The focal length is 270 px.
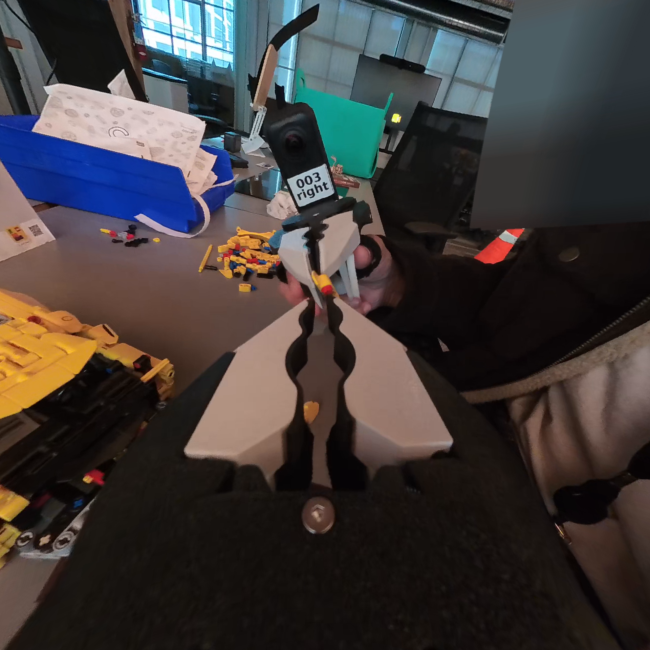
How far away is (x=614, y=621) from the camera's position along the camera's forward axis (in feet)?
0.61

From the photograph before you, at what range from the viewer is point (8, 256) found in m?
0.32

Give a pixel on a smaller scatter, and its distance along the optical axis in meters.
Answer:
[128, 237], 0.402 meters

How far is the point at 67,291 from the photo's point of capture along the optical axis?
0.962 feet

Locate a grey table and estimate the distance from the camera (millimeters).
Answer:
(148, 302), 308 millimeters

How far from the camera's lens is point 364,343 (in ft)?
0.33

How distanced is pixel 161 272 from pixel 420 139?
124.1 cm

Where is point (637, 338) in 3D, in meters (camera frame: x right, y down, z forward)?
(0.229, 0.010, 0.200)

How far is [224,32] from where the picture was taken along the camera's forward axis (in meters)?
4.94

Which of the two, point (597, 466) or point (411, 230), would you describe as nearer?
point (597, 466)

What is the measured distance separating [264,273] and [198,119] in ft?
1.19

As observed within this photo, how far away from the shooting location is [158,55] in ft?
15.01

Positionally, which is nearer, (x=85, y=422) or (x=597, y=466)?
(x=85, y=422)

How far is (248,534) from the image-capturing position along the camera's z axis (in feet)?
0.15

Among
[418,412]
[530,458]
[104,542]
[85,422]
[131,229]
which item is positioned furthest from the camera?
[131,229]

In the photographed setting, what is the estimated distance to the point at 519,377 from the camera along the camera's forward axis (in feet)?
0.89

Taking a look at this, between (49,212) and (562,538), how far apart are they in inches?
28.69

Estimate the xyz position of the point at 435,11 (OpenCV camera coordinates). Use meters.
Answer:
(1.826, -5.197, 4.518)

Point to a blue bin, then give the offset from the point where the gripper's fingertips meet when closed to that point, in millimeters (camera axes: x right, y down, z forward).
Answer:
(98, 172), offset (-330, -208, 245)

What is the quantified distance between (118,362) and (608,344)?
0.37m
